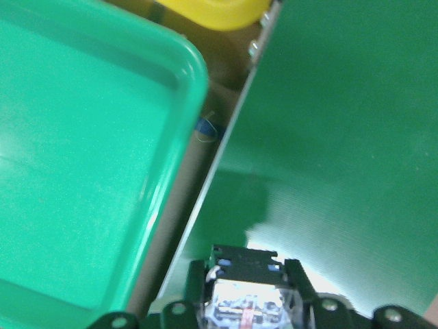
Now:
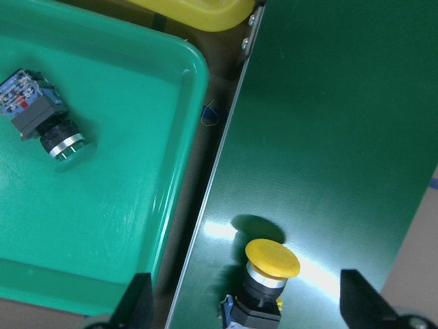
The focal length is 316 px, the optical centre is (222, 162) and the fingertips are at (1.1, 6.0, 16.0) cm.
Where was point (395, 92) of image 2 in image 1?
out of view
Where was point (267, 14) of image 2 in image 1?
[283, 15]
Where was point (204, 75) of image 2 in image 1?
[203, 80]
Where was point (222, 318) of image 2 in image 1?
out of view
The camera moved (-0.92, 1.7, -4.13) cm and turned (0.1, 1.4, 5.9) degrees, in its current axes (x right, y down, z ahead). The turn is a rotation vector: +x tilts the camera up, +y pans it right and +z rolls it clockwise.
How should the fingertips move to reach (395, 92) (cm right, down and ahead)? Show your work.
Match in image 1: out of view, so can't triangulate
Depth by eye ≈ 20.9 cm
Right of the camera = (x - centre x) * depth / focal length = (395 - 222) * 20.9 / 316 = 11.4 cm
Down from the camera = (y - centre y) * depth / focal length = (92 - 162) * 20.9 / 316 = -4.6 cm
From the fingertips = (right, down, depth) - fingertips = (11.4, -4.6, 20.9) - (1.1, 6.0, 16.0) = (10.3, -10.6, 4.9) cm
Between the fingers? no
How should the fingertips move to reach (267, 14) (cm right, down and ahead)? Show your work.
Match in image 1: (283, 15)
Lens distortion: small
Corrected for the turn = (283, 15) rotated by (-0.1, -1.4, -5.9) degrees = (260, 11)
Disparity in x = 260 - 267 = -7 px, too small to triangulate
Depth by eye ≈ 19.6 cm
Right of the camera = (x - centre x) * depth / focal length = (267 - 222) * 19.6 / 316 = 2.8 cm
Down from the camera = (y - centre y) * depth / focal length = (14 - 162) * 19.6 / 316 = -9.2 cm
From the fingertips = (right, down, depth) - fingertips = (2.8, -9.2, 19.6) - (1.1, 6.0, 16.0) = (1.7, -15.2, 3.6) cm
Between the fingers? no
